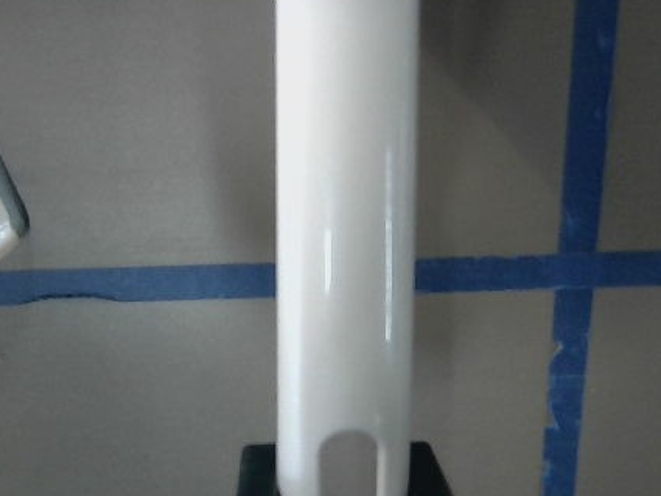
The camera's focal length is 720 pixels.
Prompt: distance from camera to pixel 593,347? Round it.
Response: Roughly 0.20 metres from the viewpoint.

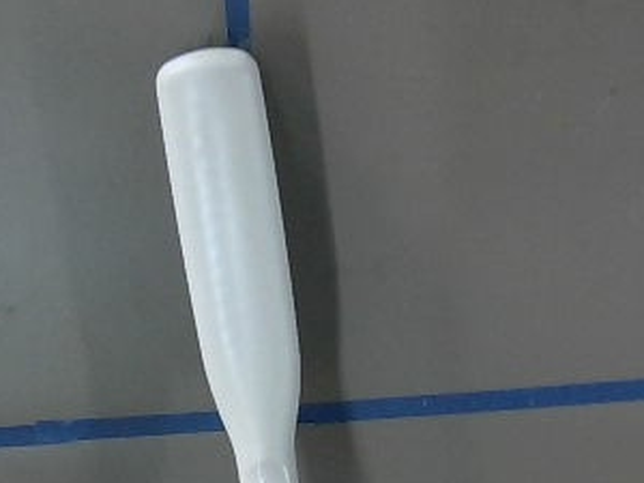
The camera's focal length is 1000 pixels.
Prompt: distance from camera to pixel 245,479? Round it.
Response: Roughly 0.38 metres from the viewpoint.

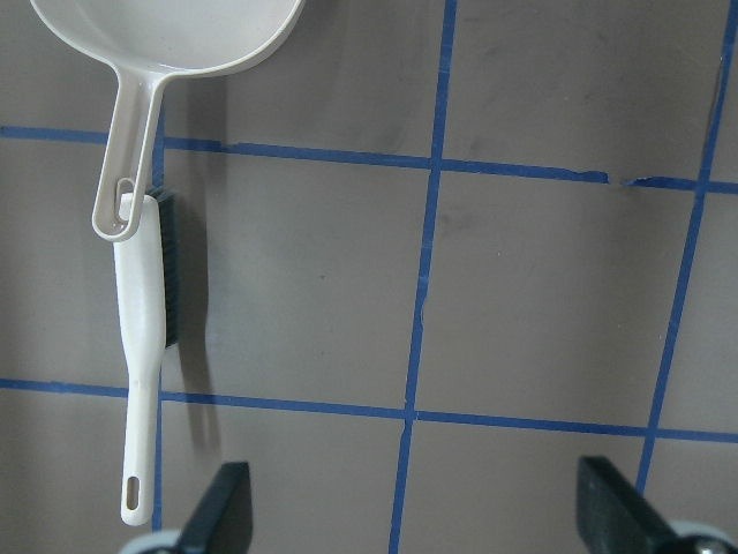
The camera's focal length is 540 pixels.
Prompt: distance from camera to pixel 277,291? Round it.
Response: Roughly 0.50 metres from the viewpoint.

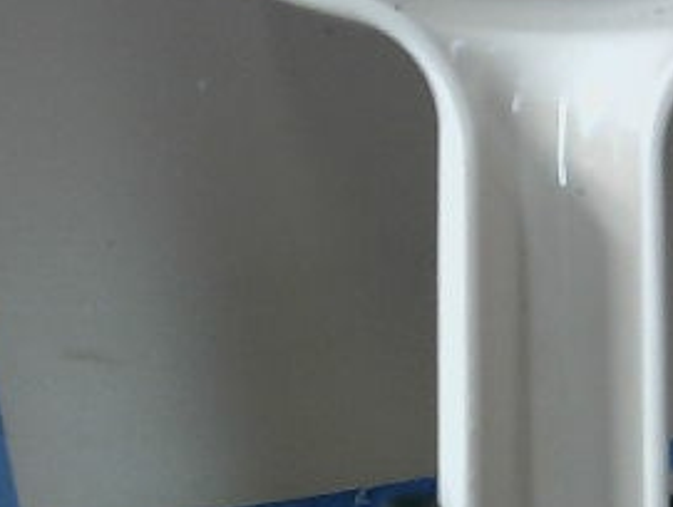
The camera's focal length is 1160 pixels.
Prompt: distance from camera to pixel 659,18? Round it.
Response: Roughly 0.16 metres from the viewpoint.

